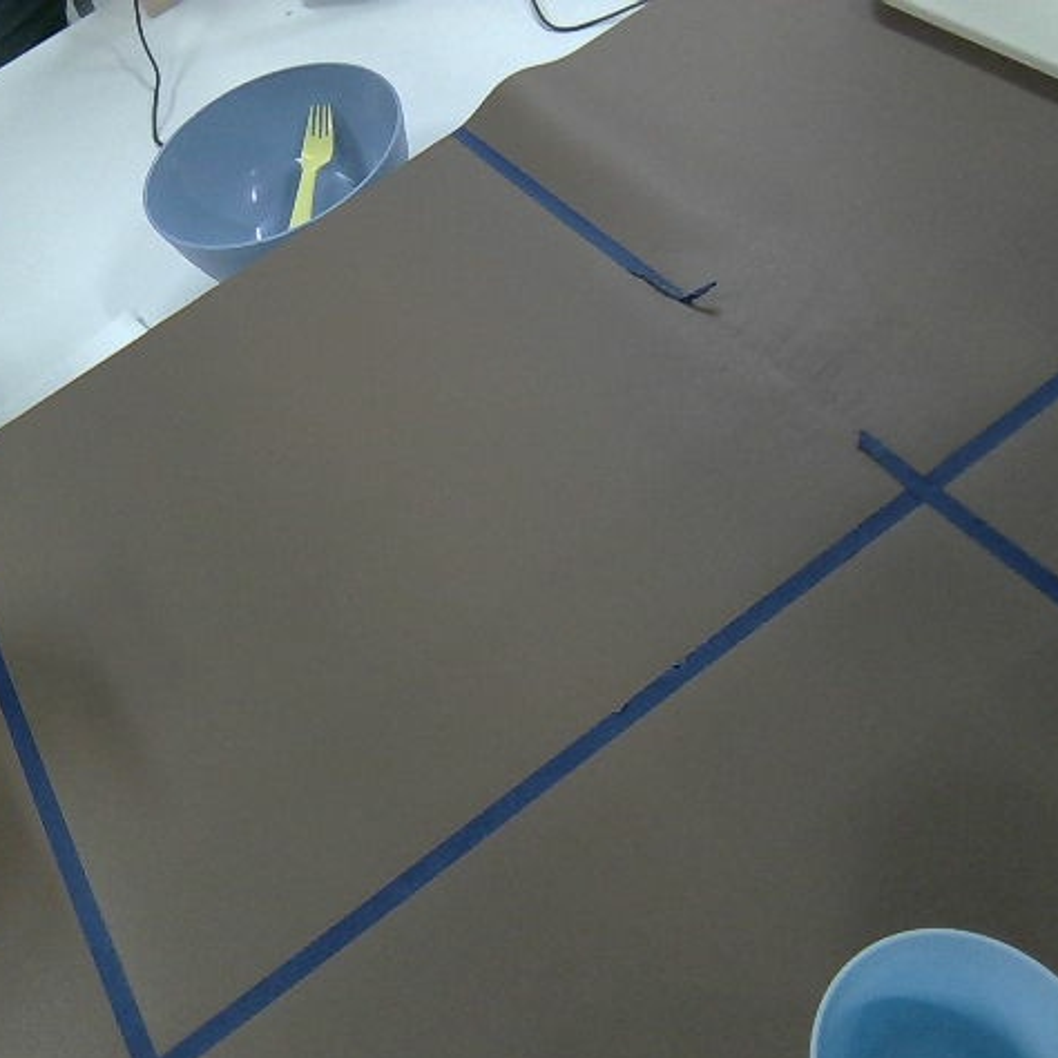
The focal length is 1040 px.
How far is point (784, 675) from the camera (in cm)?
41.1
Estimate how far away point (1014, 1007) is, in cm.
31.5
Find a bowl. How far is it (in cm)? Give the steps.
Pixel: (219, 190)
Endpoints: (159, 231), (385, 80)
Apparent size = sqrt((385 - 159)^2 + (231 - 80)^2) = 272 px
Physical size ≈ 18.1 cm
Depth = focal length * physical size / apparent size = 1040 * 18.1 / 272 = 69.2 cm
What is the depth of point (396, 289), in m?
0.568
